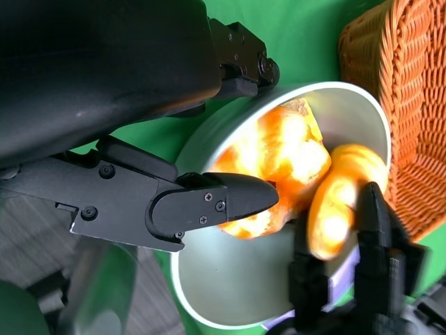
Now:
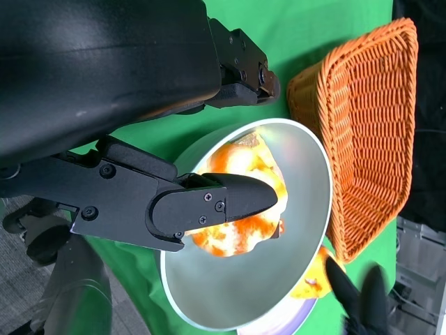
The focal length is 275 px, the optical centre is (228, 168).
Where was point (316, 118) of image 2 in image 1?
[374, 80]
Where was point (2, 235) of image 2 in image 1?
hidden
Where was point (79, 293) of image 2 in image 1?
[105, 250]
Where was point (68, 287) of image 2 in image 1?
[97, 243]
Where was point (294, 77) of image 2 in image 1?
[351, 22]
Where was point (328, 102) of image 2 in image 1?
[395, 57]
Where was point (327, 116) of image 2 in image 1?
[391, 77]
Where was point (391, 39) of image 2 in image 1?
out of view
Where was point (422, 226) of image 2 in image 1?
out of view
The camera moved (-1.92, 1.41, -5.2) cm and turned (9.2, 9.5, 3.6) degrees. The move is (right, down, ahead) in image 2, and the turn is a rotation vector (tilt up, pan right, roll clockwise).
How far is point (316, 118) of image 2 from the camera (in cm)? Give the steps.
Match in image 1: (374, 80)
Lens distortion: small
Without the rotation = (374, 80) rotated by (-9.2, -9.5, -3.6) degrees = (312, 124)
Shift in y = 124 - 118 = 6 px, too small to triangulate
Depth by eye ~ 29.2 cm
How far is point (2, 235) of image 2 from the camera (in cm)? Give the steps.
Match in image 1: hidden, so can't triangulate
Depth by eye ~ 79.6 cm
